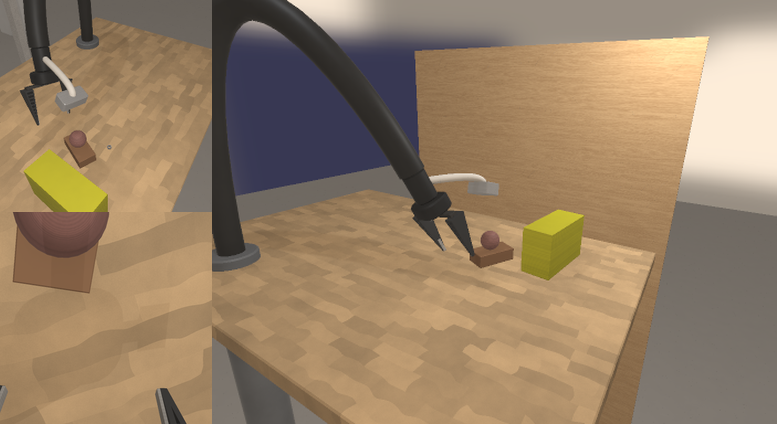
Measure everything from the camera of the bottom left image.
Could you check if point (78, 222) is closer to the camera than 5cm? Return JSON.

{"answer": false}

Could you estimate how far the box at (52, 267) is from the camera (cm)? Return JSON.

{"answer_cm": 10.9}

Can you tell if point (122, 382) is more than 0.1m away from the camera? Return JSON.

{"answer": true}

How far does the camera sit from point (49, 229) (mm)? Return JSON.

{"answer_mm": 71}

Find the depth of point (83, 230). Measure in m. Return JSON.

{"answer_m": 0.075}

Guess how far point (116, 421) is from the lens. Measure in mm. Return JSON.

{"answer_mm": 182}

